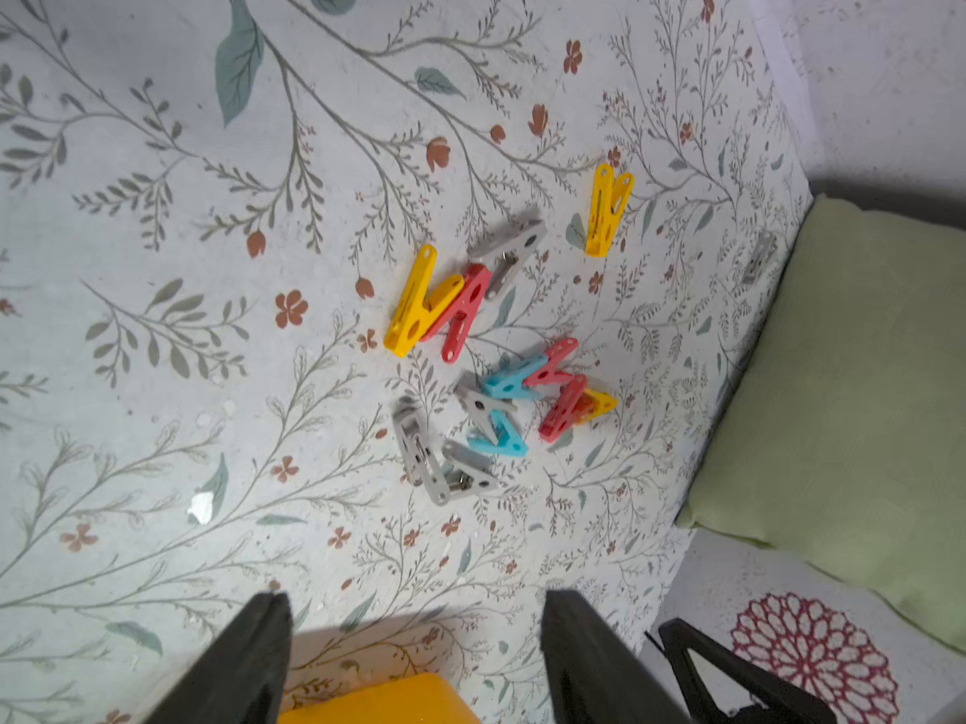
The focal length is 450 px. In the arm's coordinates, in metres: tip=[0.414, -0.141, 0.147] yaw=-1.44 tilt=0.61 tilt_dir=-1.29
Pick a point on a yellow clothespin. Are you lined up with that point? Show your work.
Yellow clothespin: pixel (612, 191)
Spot straight below the gripper: (247, 375)
Error right in the picture ~ 0.258 m
Error up in the picture ~ 0.069 m
Picture right, in the arm's axes = (cos(yaw), sin(yaw)) = (cos(-1.44), sin(-1.44)) = (0.130, -0.991)
Picture up, in the arm's axes = (-sin(yaw), cos(yaw)) = (0.991, 0.130)
Move = error right * picture right + error up * picture up = 0.258 * (0.130, -0.991) + 0.069 * (0.991, 0.130) = (0.102, -0.247) m
New position = tip + move = (0.414, -0.141) + (0.102, -0.247) = (0.516, -0.388) m
Length of the move = sqrt(0.102**2 + (-0.247)**2) = 0.267 m
Lined up (within 0.02 m)? 0.267 >= 0.02, so no
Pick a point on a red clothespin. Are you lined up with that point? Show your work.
Red clothespin: pixel (549, 374)
Spot straight below the gripper: (247, 375)
Error right in the picture ~ 0.199 m
Error up in the picture ~ -0.045 m
Picture right, in the arm's axes = (cos(yaw), sin(yaw)) = (cos(-1.44), sin(-1.44)) = (0.130, -0.991)
Picture up, in the arm's axes = (-sin(yaw), cos(yaw)) = (0.991, 0.130)
Move = error right * picture right + error up * picture up = 0.199 * (0.130, -0.991) + (-0.045) * (0.991, 0.130) = (-0.019, -0.203) m
New position = tip + move = (0.414, -0.141) + (-0.019, -0.203) = (0.395, -0.344) m
Length of the move = sqrt((-0.019)**2 + (-0.203)**2) = 0.204 m
Lined up (within 0.02 m)? 0.204 >= 0.02, so no
